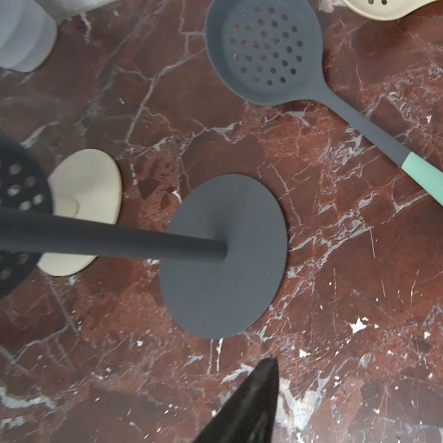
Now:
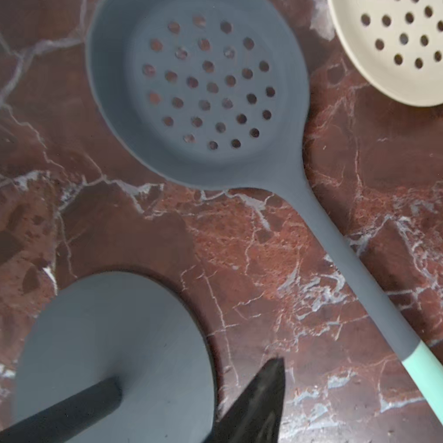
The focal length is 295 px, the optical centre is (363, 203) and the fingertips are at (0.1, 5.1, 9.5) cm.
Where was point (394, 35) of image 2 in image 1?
out of view
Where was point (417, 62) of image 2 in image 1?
[382, 1]
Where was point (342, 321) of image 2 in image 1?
[362, 165]
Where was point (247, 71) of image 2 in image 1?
[285, 33]
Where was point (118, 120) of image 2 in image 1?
[219, 69]
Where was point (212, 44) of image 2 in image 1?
[265, 21]
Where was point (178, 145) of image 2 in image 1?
[251, 83]
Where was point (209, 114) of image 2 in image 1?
[266, 62]
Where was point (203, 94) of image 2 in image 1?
[262, 51]
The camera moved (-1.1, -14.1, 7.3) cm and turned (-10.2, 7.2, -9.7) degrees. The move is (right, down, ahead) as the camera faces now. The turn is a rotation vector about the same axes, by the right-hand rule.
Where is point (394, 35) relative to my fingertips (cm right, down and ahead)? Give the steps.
Same point in image 1: out of view, so can't triangulate
Depth by eye: about 15.3 cm
Right of the camera: about 1.6 cm
Down from the camera: about -8.2 cm
From the fingertips = (right, down, depth) - fingertips = (1.6, -8.2, 15.3) - (0.1, 5.1, 9.5) = (1.5, -13.3, 5.8) cm
Between the fingers? no
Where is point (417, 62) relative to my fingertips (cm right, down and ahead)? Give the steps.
Same point in image 1: (382, 1)
Lens distortion: small, but non-square pixels can throw off triangulation
Depth by eye: about 16.5 cm
Right of the camera: about 3.0 cm
Down from the camera: about -7.4 cm
From the fingertips = (right, down, depth) - fingertips = (3.0, -7.4, 16.5) - (0.1, 5.1, 9.5) = (2.9, -12.5, 7.0) cm
Between the fingers? no
